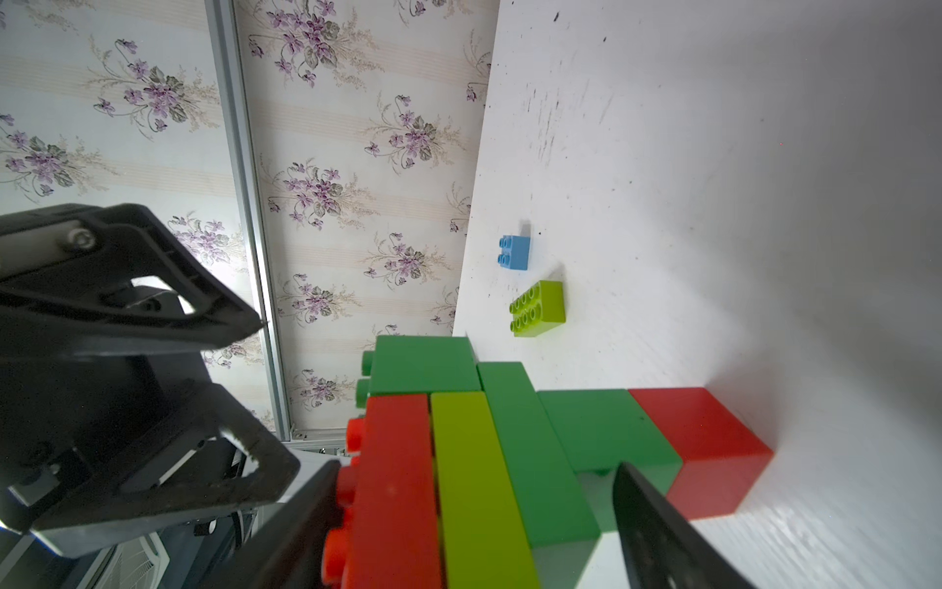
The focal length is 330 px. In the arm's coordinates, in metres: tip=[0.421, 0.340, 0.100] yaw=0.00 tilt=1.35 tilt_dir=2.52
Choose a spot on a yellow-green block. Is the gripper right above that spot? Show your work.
Yellow-green block: pixel (488, 559)
Where the gripper would land: (736, 453)
Gap right in the image ≈ 0.029 m (as if seen from straight overhead; perspective puts the point's pixel left of the landing spot)
Gap up in the image ≈ -0.003 m
Image right, in the arm's axes = (cos(yaw), sin(yaw)) = (cos(0.00), sin(0.00)) = (1.000, 0.000)
Image up, in the arm's axes = (-sin(yaw), cos(yaw)) = (0.000, 1.000)
Move = gap right · image right + gap up · image up = 0.029 · (1.000, 0.000) + (-0.003) · (0.000, 1.000) = (0.029, -0.003) m
Target = tip + move = (0.421, 0.340) + (0.029, -0.003) = (0.450, 0.337) m
Length of the move = √(0.029² + (-0.003)²) = 0.029 m
Lined up (within 0.02 m)? 0.029 ≥ 0.02, so no
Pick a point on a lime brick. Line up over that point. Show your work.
Lime brick: pixel (537, 309)
Where the gripper would land: (736, 453)
Gap right in the image ≈ -0.131 m
Gap up in the image ≈ 0.060 m
Image right, in the arm's axes = (cos(yaw), sin(yaw)) = (cos(0.00), sin(0.00)) = (1.000, 0.000)
Image up, in the arm's axes = (-sin(yaw), cos(yaw)) = (0.000, 1.000)
Move = gap right · image right + gap up · image up = -0.131 · (1.000, 0.000) + 0.060 · (0.000, 1.000) = (-0.131, 0.060) m
Target = tip + move = (0.421, 0.340) + (-0.131, 0.060) = (0.290, 0.400) m
Length of the move = √((-0.131)² + 0.060²) = 0.144 m
Lined up before the move (within 0.02 m)? 0.144 ≥ 0.02, so no
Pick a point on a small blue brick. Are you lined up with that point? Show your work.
Small blue brick: pixel (515, 246)
Where the gripper would land: (736, 453)
Gap right in the image ≈ -0.188 m
Gap up in the image ≈ 0.121 m
Image right, in the arm's axes = (cos(yaw), sin(yaw)) = (cos(0.00), sin(0.00)) = (1.000, 0.000)
Image up, in the arm's axes = (-sin(yaw), cos(yaw)) = (0.000, 1.000)
Move = gap right · image right + gap up · image up = -0.188 · (1.000, 0.000) + 0.121 · (0.000, 1.000) = (-0.188, 0.121) m
Target = tip + move = (0.421, 0.340) + (-0.188, 0.121) = (0.233, 0.461) m
Length of the move = √((-0.188)² + 0.121²) = 0.224 m
Lined up (within 0.02 m)? 0.224 ≥ 0.02, so no
